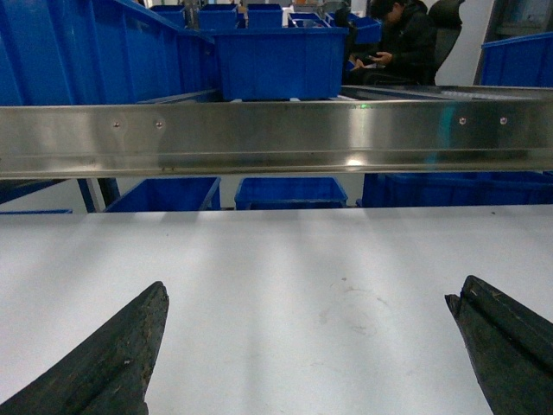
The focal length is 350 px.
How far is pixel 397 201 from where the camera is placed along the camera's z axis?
0.87 metres

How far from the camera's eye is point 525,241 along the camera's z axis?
1.625 feet

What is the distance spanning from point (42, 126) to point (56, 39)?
0.11 metres

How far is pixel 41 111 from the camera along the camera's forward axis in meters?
0.45

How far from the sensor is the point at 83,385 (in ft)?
0.21

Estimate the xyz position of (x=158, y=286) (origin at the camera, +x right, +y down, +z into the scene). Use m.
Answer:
(-0.034, 0.019, 0.094)

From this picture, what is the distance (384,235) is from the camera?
50.9cm

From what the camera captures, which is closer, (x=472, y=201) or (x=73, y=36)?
(x=73, y=36)

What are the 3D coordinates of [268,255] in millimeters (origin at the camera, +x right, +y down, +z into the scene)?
(-22, 51, 471)

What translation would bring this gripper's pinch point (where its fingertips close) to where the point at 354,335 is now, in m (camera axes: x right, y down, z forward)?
(0.061, 0.096, 0.251)

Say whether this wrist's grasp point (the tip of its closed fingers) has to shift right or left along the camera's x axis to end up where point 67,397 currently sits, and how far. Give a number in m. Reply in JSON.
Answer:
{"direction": "left", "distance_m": 0.047}

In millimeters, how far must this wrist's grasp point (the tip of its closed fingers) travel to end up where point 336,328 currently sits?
280

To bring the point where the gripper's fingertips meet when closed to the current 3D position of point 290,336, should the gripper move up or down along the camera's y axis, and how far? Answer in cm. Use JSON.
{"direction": "down", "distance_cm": 9.7}

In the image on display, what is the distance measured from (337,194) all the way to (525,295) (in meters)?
1.02

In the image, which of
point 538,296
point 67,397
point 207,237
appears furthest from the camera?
point 207,237

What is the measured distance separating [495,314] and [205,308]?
339 millimetres

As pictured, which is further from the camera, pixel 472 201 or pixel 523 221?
pixel 472 201

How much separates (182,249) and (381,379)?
0.30 metres

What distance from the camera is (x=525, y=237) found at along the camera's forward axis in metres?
0.50

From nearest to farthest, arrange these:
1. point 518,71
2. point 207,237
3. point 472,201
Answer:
point 207,237, point 472,201, point 518,71

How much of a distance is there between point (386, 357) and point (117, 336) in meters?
0.30

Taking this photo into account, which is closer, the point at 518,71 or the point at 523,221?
the point at 523,221

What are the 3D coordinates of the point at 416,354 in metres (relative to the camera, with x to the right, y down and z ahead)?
(0.124, 0.130, 0.332)

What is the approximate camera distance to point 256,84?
916mm

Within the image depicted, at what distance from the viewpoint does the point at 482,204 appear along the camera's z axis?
2.834ft

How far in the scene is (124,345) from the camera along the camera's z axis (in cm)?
7.6
